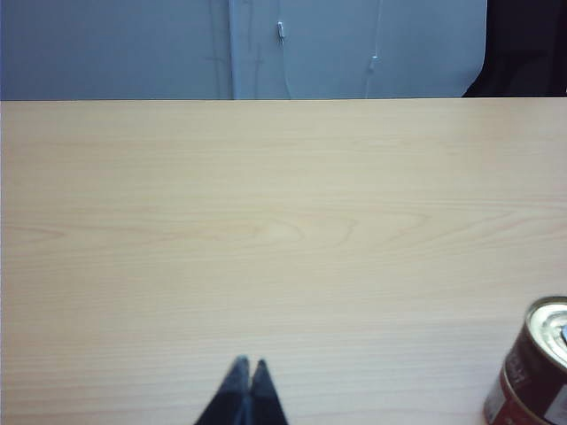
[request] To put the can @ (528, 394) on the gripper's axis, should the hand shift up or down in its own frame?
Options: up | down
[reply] down
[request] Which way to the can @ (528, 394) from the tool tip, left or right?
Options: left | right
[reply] right
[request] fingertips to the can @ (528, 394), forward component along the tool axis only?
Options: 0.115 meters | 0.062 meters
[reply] 0.062 meters
